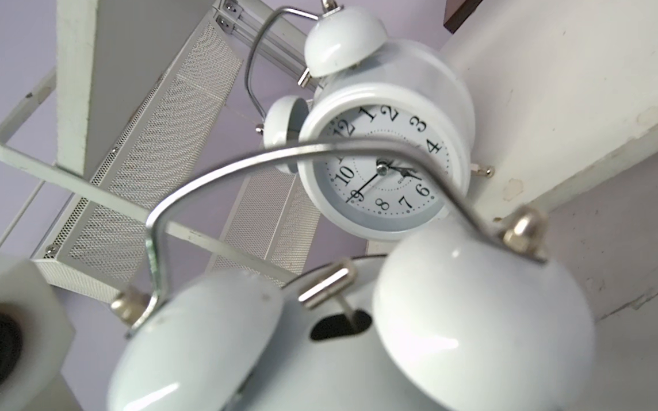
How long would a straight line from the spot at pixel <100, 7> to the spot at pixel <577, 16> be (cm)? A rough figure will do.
Around 20 centimetres, point to point.
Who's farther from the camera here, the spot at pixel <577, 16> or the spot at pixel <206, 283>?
The spot at pixel <577, 16> is the farther one.
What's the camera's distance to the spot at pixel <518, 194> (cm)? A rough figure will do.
Depth: 16 centimetres.
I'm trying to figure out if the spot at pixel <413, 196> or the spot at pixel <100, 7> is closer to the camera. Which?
The spot at pixel <100, 7> sits closer.
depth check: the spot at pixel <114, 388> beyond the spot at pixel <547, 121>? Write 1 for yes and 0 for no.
0
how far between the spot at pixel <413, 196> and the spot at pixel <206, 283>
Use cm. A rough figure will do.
My estimate is 14 centimetres.
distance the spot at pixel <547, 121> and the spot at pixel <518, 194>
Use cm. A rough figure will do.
approx 3 centimetres
